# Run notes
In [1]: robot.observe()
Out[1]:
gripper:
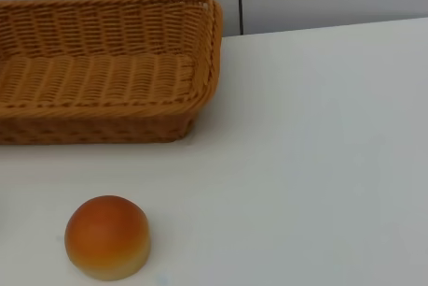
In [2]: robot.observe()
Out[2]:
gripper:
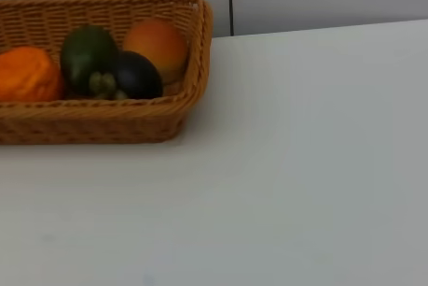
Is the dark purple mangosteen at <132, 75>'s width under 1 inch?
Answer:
No.
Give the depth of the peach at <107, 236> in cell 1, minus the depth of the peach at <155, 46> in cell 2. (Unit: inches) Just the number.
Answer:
-6.0
